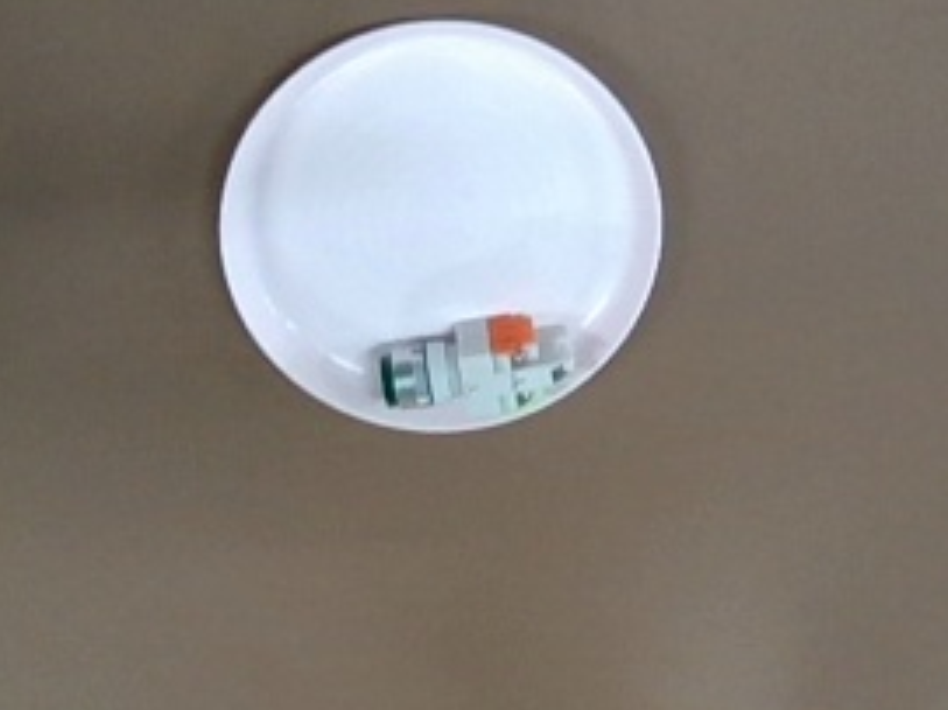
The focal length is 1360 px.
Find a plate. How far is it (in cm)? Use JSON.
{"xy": [442, 176], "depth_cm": 57.4}
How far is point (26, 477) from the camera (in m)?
0.619
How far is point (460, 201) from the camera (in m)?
0.580
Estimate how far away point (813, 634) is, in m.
0.694
